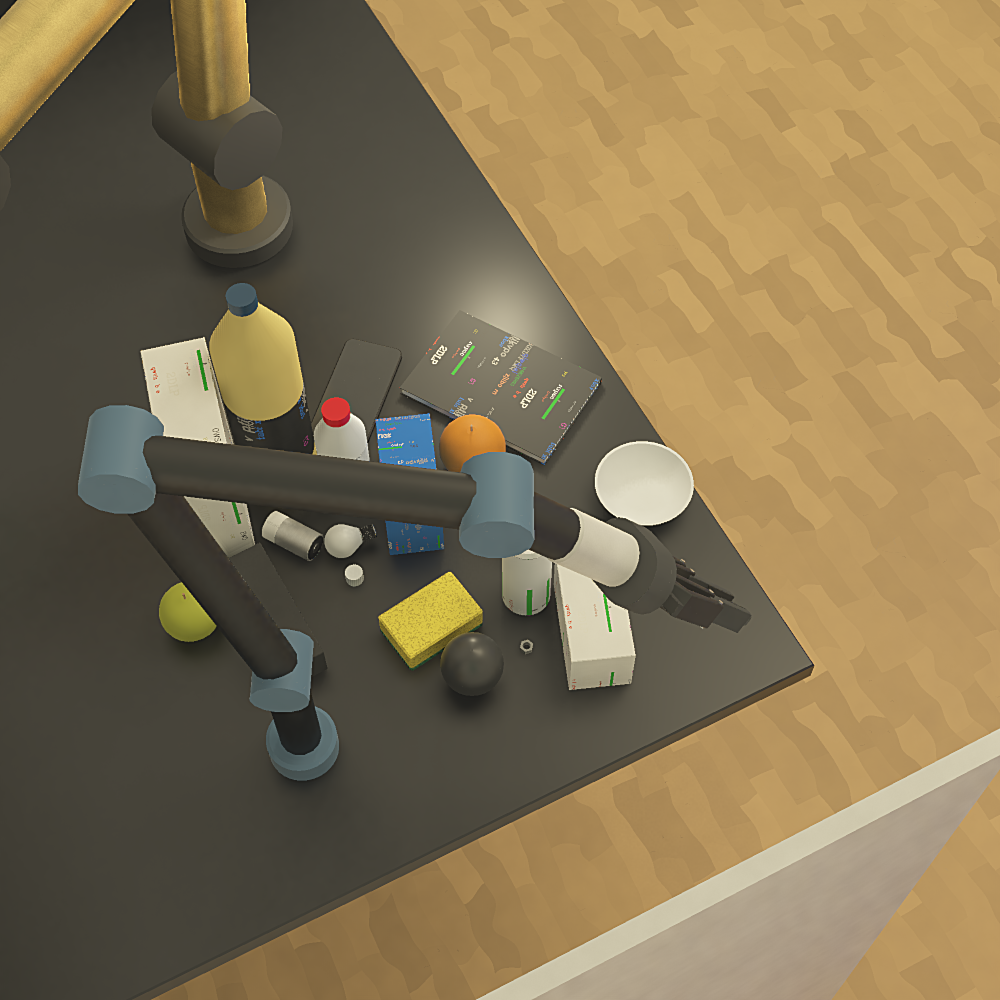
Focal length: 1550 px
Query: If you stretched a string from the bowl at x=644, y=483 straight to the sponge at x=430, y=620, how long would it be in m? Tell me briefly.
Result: Looks like 0.31 meters.
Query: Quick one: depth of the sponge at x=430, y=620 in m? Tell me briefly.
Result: Roughly 1.65 meters from the viewpoint.
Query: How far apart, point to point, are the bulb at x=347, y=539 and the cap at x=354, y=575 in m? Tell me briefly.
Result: Roughly 0.04 meters in a straight line.
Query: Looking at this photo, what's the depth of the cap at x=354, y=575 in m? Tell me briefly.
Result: Somewhere near 1.70 meters.
